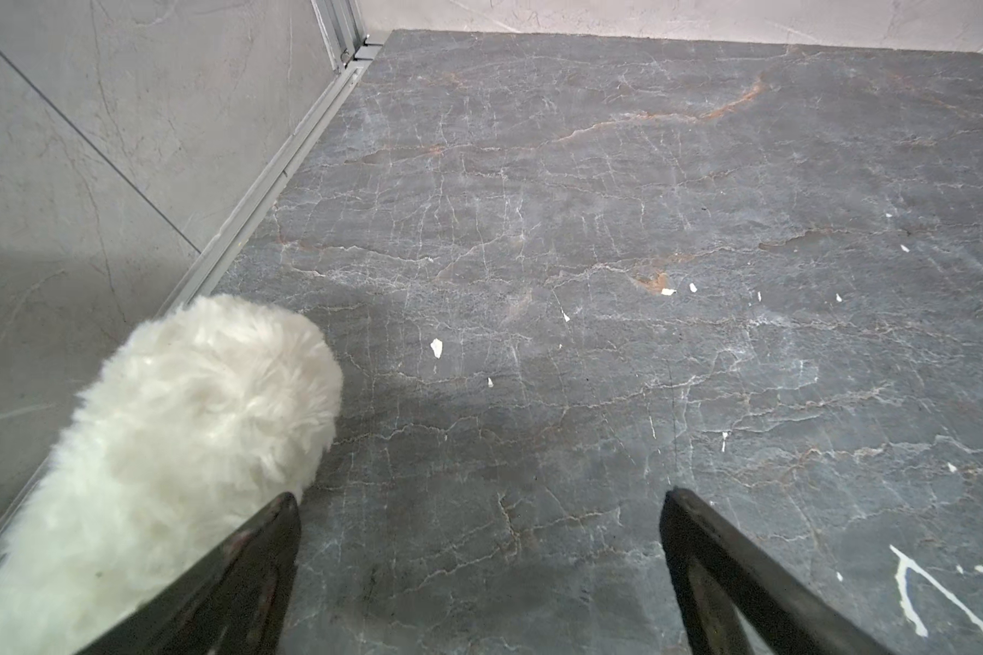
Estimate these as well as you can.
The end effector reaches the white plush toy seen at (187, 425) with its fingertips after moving 7.9 cm to the left, 1.8 cm up and 1.4 cm forward.
